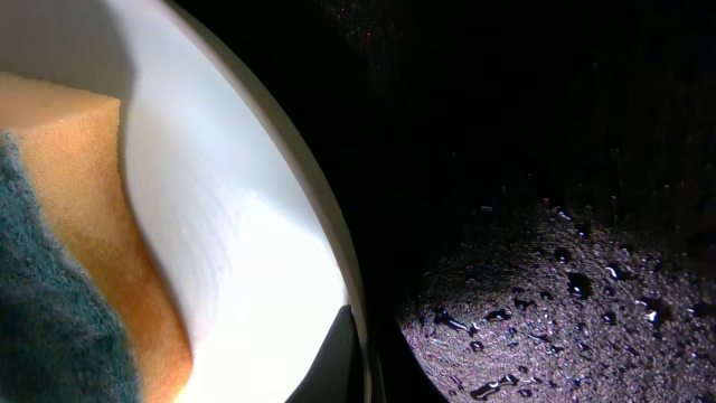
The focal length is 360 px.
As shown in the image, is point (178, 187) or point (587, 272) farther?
point (178, 187)

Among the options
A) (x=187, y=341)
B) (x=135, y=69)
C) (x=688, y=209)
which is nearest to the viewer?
(x=688, y=209)

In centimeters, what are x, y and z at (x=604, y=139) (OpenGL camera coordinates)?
(4.6, 1.1, -6.6)

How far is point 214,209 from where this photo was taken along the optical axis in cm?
10.1

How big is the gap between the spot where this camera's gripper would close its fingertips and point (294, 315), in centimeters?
2.0

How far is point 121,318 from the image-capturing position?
10.4cm

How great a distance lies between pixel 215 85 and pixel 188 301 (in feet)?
0.230

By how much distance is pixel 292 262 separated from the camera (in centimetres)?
9.9

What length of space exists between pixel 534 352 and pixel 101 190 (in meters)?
0.123

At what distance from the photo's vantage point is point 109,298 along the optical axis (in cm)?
10.2

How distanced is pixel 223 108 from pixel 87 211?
0.050m

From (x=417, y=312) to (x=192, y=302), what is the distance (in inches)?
2.81

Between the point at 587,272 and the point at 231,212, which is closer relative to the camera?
the point at 587,272

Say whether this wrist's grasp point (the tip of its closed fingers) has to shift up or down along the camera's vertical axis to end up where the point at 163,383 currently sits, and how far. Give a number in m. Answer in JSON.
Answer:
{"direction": "down", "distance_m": 0.022}

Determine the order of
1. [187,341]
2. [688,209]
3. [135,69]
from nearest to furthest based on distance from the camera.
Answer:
1. [688,209]
2. [135,69]
3. [187,341]

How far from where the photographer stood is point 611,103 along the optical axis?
64 millimetres

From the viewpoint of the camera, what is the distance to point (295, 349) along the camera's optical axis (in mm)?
111

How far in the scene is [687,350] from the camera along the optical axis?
7.6cm

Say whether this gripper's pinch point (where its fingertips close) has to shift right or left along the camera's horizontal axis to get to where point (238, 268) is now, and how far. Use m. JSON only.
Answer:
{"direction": "left", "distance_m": 0.034}

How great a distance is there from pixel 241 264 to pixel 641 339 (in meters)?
0.100

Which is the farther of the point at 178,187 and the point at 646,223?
the point at 178,187

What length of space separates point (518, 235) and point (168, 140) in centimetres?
9.0

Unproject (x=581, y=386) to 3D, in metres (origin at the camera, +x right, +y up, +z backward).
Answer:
(0.056, -0.046, -0.089)

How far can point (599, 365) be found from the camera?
8.5 cm

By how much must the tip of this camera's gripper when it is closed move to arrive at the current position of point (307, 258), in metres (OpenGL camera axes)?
(-0.012, 0.019, -0.002)

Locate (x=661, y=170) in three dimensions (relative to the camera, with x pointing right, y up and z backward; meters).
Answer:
(0.056, 0.005, -0.065)

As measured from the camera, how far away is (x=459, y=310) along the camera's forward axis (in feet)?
0.301
